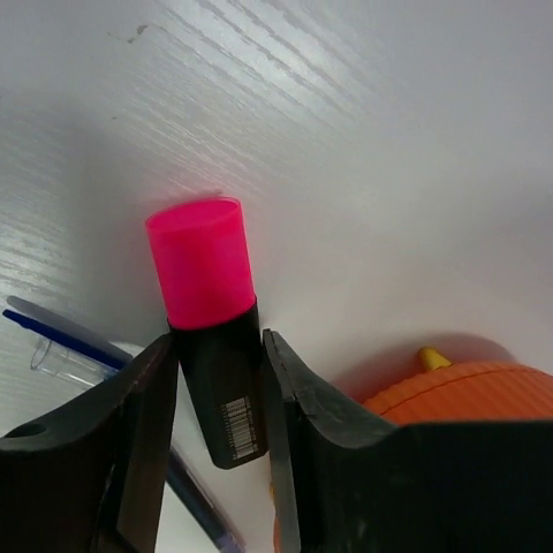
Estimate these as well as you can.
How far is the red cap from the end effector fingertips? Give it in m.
About 0.04 m.

